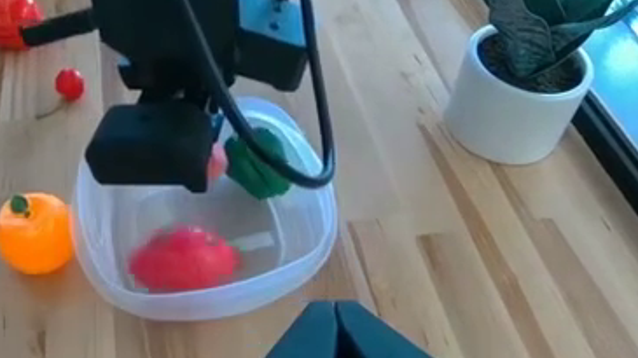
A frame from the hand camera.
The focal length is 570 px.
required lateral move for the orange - Left.
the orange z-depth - 14.7 inches.
